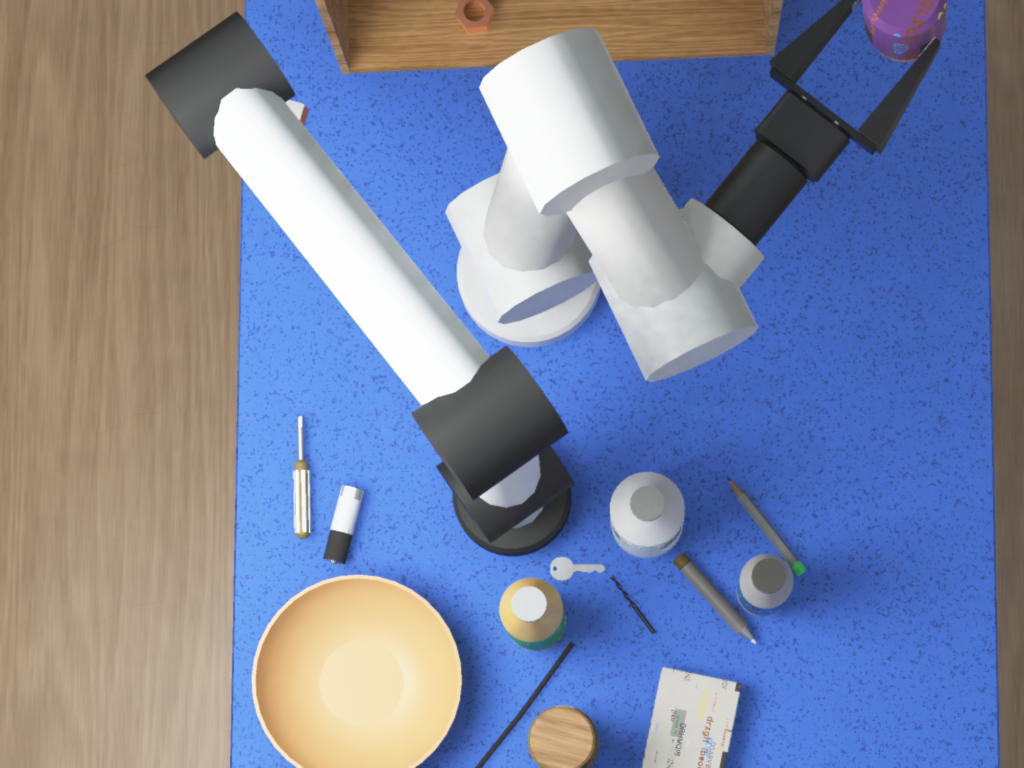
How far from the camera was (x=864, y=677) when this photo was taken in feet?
9.257

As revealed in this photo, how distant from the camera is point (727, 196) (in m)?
2.523

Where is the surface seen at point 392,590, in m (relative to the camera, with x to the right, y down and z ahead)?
(-0.108, 0.187, 2.812)

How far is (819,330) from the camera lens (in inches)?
113.12

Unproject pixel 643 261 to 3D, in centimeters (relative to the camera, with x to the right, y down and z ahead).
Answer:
(10.4, -9.7, 245.7)

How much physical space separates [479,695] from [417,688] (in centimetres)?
5.7

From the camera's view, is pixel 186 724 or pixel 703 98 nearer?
pixel 703 98

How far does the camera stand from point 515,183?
2.477 metres

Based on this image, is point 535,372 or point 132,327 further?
point 132,327

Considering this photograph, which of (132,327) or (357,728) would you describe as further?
(132,327)

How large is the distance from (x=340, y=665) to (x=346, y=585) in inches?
3.10

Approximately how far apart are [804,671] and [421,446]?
0.407m

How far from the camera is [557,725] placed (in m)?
2.707

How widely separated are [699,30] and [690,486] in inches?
16.93

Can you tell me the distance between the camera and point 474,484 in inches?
91.92

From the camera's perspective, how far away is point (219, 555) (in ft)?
11.469

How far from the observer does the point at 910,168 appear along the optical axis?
2894mm
